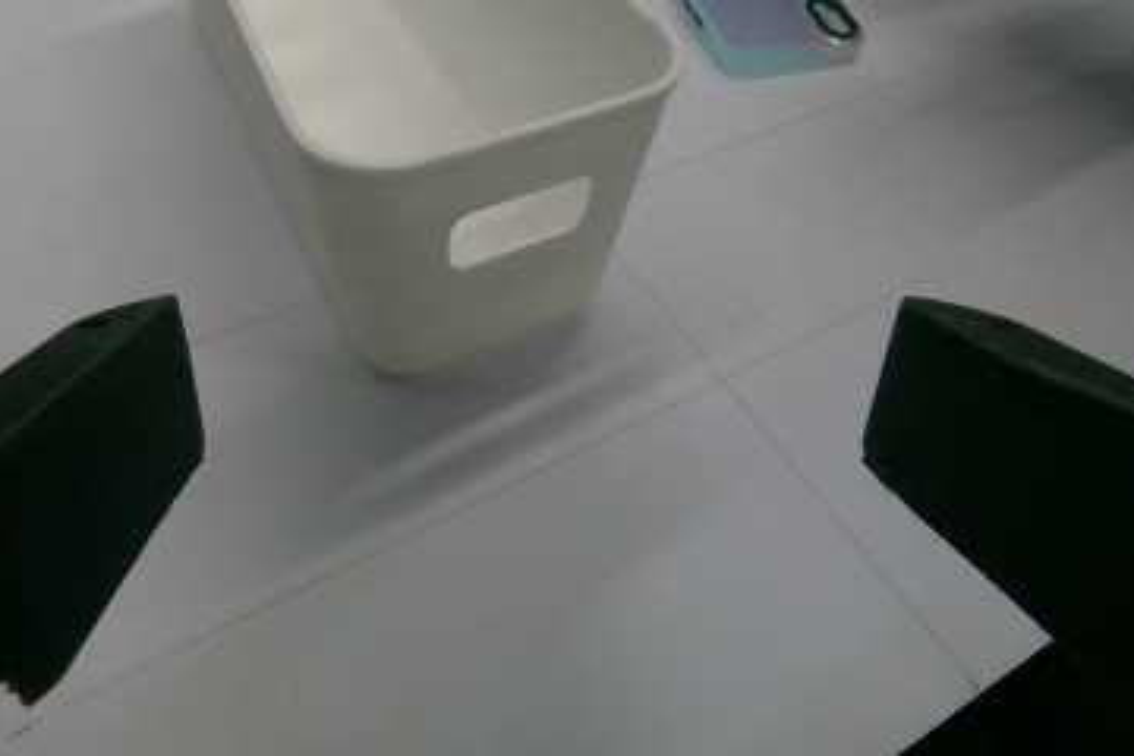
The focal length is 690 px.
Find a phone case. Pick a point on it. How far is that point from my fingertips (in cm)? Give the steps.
Where the fingertips would meet: pixel (518, 348), depth ≈ 10.8 cm
Phone case: pixel (770, 39), depth ≈ 32.4 cm
Ahead = object depth - fingertip depth = 32.4 - 10.8 = 21.6 cm
Right of the fingertips ≈ 13.0 cm
Down from the fingertips ≈ -15.7 cm
Distance = √(ahead² + right² + down²) = √(21.6² + 13.0² + (-15.7)²) = 29.7 cm
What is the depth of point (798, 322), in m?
0.24
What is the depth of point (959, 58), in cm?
32.9
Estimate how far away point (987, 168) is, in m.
0.29
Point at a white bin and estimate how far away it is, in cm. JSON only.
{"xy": [452, 118], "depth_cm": 28.9}
